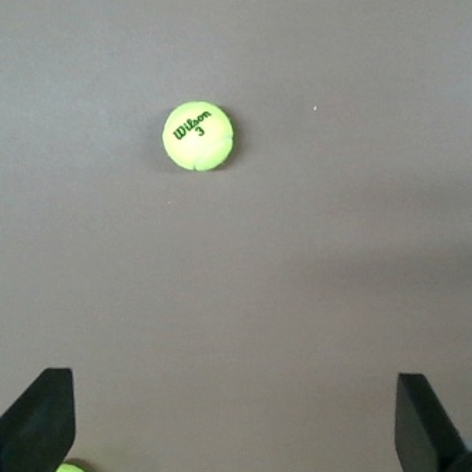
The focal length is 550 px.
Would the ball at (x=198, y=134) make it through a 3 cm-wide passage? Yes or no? no
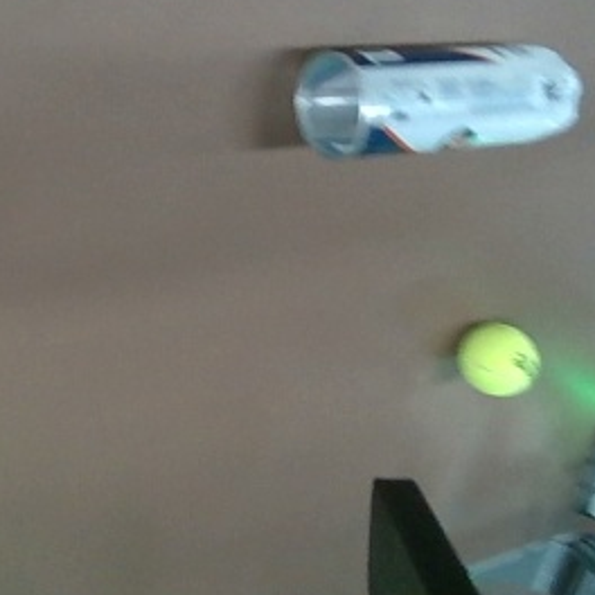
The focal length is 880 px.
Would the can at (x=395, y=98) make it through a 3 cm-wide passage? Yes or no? no
